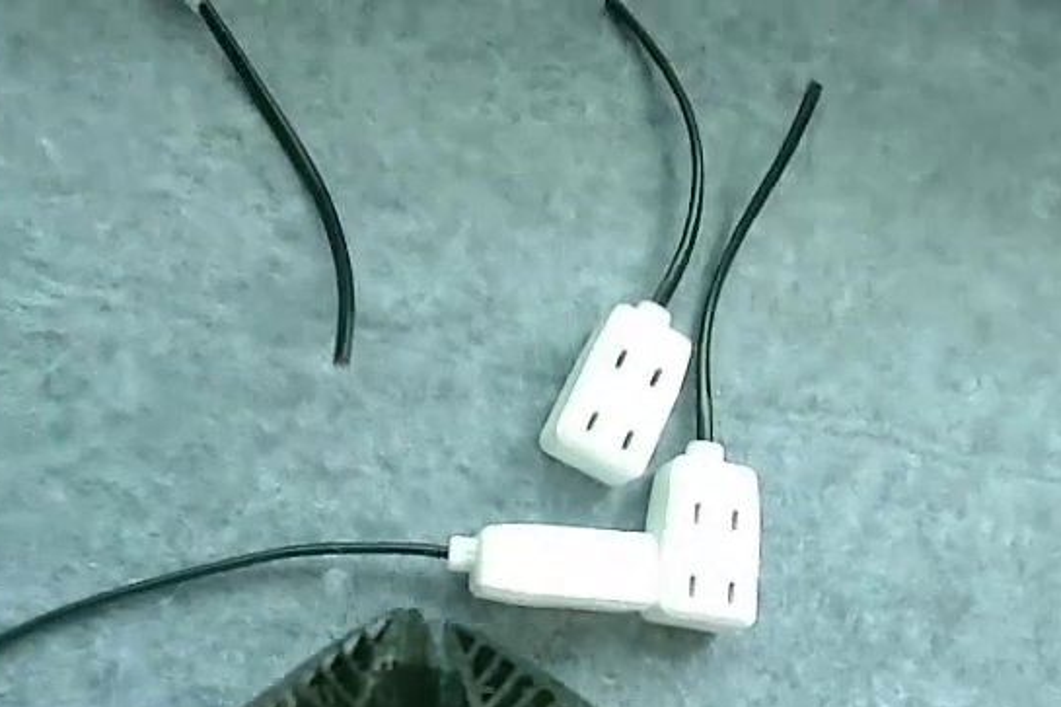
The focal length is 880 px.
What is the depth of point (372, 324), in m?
0.27
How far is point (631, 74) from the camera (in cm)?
30.4
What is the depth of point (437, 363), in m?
0.27
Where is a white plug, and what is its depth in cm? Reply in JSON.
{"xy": [612, 409], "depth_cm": 25.6}
